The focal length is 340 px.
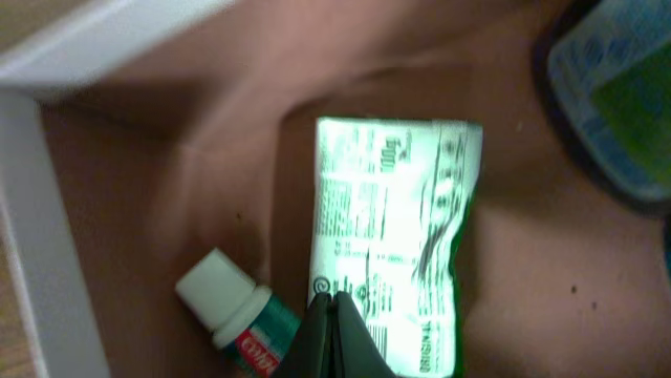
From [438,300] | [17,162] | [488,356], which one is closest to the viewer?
[17,162]

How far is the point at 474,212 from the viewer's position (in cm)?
13.8

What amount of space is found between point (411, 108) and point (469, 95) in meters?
0.02

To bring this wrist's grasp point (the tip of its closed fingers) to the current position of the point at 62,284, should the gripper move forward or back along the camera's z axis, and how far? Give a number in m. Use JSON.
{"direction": "back", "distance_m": 0.024}

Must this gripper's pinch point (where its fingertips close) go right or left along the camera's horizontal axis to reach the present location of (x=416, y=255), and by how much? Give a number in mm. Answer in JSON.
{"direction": "right", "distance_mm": 27}

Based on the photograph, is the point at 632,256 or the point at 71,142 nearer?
the point at 71,142

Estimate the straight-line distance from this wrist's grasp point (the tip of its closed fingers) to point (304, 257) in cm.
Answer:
5.6

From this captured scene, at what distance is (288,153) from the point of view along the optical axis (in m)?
0.15

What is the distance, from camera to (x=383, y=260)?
11.0 centimetres

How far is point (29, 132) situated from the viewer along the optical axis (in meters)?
0.08

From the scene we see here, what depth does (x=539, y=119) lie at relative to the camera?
135mm

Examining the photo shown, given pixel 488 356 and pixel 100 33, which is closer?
pixel 100 33

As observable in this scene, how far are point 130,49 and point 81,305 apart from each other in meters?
0.06

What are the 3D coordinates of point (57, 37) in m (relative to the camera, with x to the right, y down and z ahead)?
(-0.059, -0.032, 0.071)

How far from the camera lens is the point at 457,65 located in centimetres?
14.3

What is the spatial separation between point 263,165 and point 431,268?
0.284 feet

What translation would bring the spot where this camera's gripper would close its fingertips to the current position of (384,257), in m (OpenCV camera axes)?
(0.016, -0.012, 0.015)

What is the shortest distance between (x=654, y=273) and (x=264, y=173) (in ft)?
0.52

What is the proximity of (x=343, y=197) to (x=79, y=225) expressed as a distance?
7.2 cm

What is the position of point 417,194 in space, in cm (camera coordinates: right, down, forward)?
(2.7, 0.2, 11.2)

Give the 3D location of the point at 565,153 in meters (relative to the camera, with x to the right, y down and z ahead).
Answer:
(0.090, -0.014, 0.132)

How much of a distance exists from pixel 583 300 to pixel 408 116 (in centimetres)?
9.8

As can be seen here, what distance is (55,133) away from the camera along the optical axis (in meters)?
0.08

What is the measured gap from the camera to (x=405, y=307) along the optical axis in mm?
110

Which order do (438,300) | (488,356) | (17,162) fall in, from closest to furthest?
1. (17,162)
2. (438,300)
3. (488,356)

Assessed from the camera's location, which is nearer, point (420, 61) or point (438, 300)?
point (438, 300)

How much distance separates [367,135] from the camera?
0.380ft
